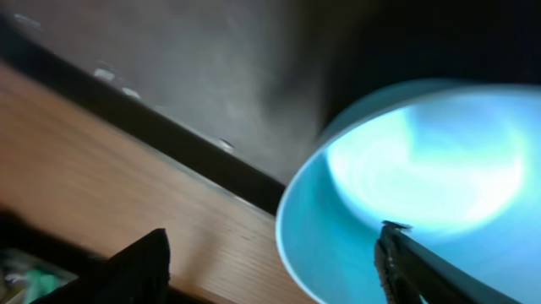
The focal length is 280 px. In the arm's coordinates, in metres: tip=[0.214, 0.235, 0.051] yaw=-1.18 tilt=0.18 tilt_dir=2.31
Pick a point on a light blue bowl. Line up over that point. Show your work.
Light blue bowl: at (327, 230)
Going straight down, the gripper lands at: (275, 217)
Error right in the picture ≈ 0.023 m
Error up in the picture ≈ -0.027 m
Picture right, in the arm's axes = (cos(yaw), sin(yaw)) = (cos(-1.18), sin(-1.18)) = (0.381, -0.925)
Picture up, in the arm's axes = (-sin(yaw), cos(yaw)) = (0.925, 0.381)
Move = error right · picture right + error up · picture up = 0.023 · (0.381, -0.925) + (-0.027) · (0.925, 0.381) = (-0.016, -0.032) m
Goal = tip + move = (0.214, 0.235) + (-0.016, -0.032) = (0.198, 0.203) m
Distance to move = √((-0.016)² + (-0.032)²) = 0.036 m
Lined up to begin with (within 0.02 m)? 0.036 ≥ 0.02, so no
